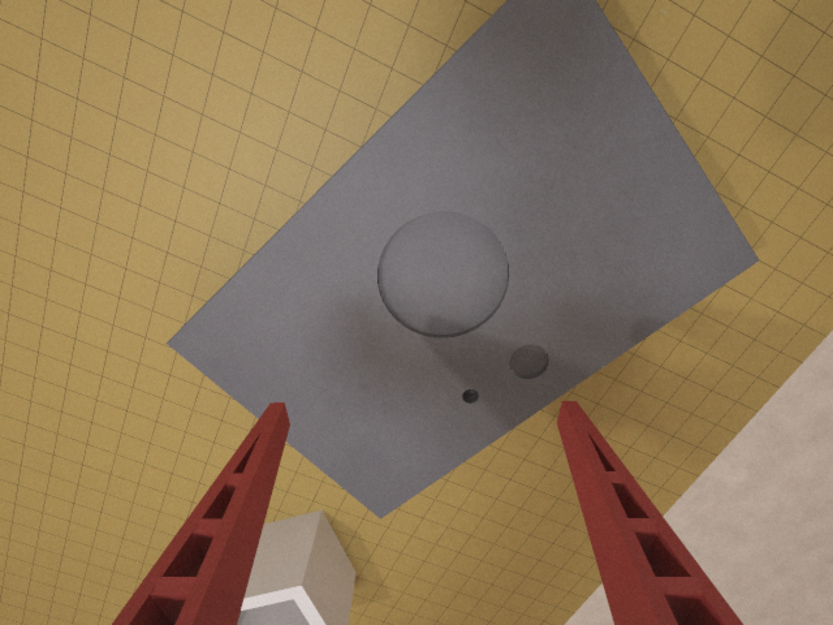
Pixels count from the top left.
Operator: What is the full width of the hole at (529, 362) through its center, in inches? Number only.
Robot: 0.7
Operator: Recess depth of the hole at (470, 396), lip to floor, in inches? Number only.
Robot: 0.3
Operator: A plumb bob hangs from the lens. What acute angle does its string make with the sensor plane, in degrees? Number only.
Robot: 68
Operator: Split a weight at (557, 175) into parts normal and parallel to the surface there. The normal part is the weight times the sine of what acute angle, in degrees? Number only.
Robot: 90
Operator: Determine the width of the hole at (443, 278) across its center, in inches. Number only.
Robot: 2.1
